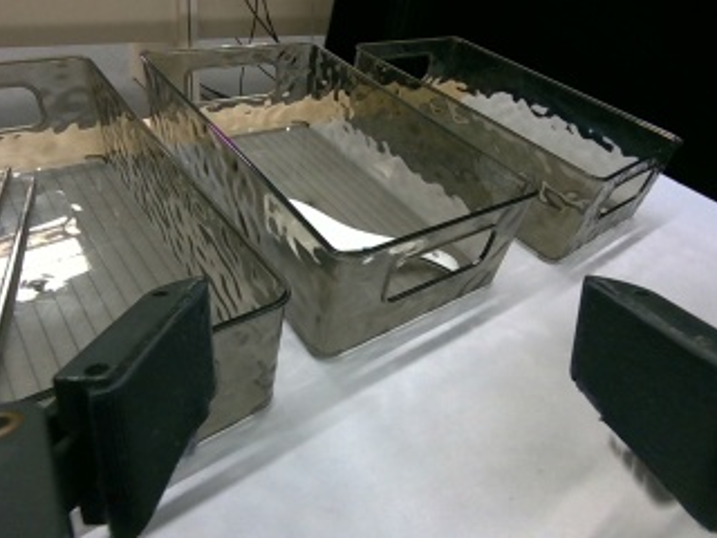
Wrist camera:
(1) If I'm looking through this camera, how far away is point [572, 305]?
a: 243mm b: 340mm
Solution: b: 340mm
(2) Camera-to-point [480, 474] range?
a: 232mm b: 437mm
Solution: a: 232mm
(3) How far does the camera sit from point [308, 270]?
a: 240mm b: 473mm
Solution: a: 240mm
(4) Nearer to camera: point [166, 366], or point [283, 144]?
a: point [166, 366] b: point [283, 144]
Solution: a: point [166, 366]
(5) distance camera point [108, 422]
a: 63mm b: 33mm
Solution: a: 63mm
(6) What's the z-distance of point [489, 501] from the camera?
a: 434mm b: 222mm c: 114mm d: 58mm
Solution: b: 222mm
